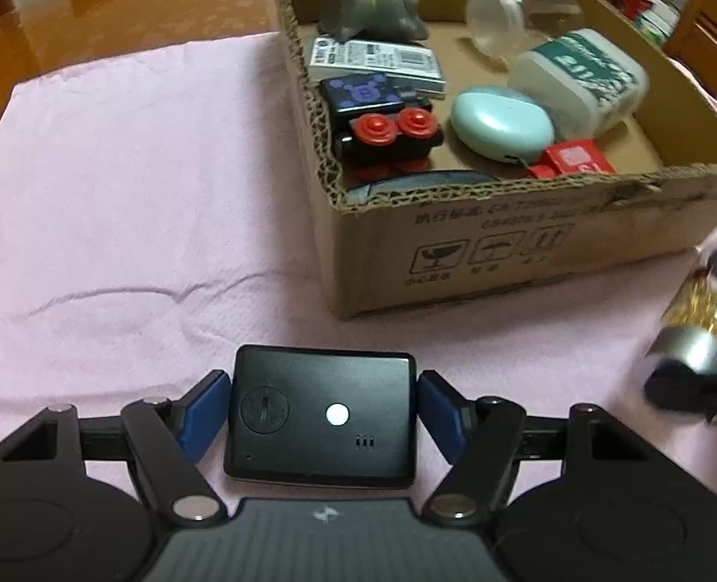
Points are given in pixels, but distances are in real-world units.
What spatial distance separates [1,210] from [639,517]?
313 mm

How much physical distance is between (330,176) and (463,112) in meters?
0.120

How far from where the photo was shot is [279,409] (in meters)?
0.137

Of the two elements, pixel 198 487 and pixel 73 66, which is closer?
pixel 198 487

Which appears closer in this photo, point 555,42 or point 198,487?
point 198,487

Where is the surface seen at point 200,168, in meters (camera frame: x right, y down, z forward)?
(-0.086, -0.068, 0.223)

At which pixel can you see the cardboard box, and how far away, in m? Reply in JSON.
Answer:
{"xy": [536, 257], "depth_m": 0.176}

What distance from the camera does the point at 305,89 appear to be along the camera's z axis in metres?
0.149

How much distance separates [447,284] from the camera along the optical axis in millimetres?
179

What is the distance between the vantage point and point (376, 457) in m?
0.134

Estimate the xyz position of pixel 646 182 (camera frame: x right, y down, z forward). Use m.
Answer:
(0.115, -0.041, 0.142)

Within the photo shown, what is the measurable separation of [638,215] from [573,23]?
0.701 ft

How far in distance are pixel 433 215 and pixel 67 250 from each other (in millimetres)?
183

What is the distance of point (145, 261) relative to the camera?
7.55 inches

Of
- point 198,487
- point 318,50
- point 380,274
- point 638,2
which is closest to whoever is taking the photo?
point 198,487

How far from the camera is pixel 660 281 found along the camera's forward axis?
21.6 centimetres

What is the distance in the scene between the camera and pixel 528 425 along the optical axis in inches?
3.87

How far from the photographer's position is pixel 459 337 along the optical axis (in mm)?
190
